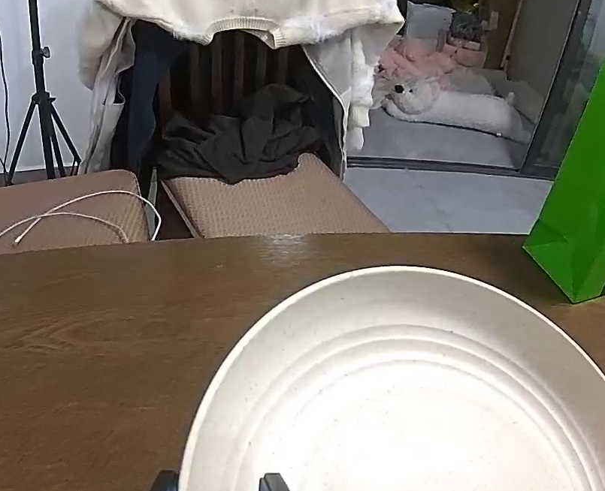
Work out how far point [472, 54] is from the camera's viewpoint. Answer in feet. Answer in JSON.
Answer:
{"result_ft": 11.9}
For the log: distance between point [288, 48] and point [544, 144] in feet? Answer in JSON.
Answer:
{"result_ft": 6.0}
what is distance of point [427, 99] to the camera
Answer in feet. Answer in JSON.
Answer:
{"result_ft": 9.1}
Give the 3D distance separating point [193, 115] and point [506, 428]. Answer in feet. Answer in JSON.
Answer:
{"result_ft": 3.7}
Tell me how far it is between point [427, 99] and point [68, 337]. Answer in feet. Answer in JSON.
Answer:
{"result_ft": 8.5}
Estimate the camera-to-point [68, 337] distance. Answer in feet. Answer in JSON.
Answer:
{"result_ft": 1.5}
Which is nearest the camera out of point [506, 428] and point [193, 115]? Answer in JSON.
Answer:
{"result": "point [506, 428]"}
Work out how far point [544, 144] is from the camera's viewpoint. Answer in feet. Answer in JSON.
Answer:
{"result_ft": 8.5}
